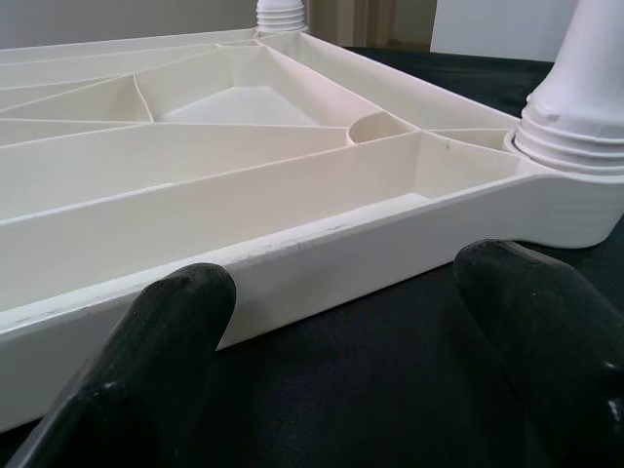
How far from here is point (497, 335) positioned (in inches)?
3.15

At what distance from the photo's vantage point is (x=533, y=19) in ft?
1.219

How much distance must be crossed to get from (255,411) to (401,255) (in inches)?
2.47

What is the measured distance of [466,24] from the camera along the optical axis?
15.97 inches

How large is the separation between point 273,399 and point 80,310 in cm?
5.5

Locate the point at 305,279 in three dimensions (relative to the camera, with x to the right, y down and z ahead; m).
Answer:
(-0.002, 0.014, 0.114)

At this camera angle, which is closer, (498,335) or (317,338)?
(498,335)

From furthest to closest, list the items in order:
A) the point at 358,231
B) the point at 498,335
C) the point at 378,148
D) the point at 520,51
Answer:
the point at 520,51 > the point at 378,148 > the point at 358,231 > the point at 498,335

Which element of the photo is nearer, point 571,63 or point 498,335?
point 498,335

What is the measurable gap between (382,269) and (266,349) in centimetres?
4.4

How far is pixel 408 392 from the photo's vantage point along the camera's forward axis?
0.361ft

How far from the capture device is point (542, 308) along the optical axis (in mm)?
68

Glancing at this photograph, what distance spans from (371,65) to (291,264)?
0.636 ft

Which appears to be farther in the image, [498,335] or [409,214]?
[409,214]

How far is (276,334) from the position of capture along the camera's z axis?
0.125m

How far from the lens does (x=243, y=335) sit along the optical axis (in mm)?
118

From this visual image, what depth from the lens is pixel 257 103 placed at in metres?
0.288

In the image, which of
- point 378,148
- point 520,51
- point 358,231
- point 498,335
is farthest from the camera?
point 520,51

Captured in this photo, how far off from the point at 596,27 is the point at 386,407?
13.8 cm

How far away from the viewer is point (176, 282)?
81 mm

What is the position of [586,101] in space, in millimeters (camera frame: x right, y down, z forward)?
(93, -44, 136)

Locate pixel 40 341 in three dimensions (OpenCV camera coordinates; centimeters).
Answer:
(-5.9, 2.4, 8.5)

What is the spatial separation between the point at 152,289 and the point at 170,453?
0.097ft
